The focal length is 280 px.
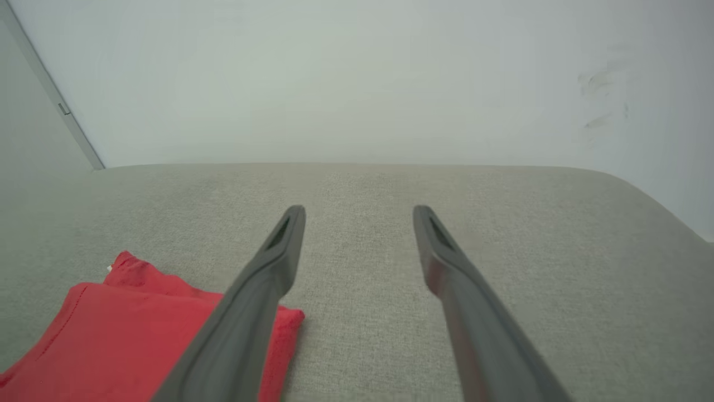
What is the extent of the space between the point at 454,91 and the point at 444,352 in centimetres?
51.9

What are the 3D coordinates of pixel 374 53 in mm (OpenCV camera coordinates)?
(39, -299, 562)

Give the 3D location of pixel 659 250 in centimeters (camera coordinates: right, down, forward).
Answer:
(32.9, 5.7, 27.8)

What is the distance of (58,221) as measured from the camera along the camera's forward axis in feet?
1.316

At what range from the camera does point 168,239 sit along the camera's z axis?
340mm

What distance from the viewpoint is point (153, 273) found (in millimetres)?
266

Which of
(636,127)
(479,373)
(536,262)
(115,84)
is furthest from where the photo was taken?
(115,84)

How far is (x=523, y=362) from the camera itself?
56 mm

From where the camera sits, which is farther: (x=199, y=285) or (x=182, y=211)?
(x=182, y=211)

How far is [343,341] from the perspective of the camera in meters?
0.219

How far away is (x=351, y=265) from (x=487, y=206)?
0.198 meters

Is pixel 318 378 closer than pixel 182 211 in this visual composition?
Yes

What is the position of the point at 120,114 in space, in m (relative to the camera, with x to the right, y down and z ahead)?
(-0.680, -0.244, 0.771)

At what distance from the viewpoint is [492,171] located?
44.8cm

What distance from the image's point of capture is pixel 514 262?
27.2 cm

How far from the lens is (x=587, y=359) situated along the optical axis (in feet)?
0.645

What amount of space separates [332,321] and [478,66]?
0.548 metres

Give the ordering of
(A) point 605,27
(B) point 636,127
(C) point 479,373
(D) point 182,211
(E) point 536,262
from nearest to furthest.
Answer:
(C) point 479,373 < (E) point 536,262 < (D) point 182,211 < (A) point 605,27 < (B) point 636,127

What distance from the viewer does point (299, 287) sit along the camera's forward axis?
263 mm

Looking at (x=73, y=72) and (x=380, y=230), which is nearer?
(x=380, y=230)

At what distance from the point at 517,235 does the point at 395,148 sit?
1.307ft

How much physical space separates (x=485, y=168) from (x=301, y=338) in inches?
15.54

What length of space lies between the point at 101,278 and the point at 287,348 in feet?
0.807
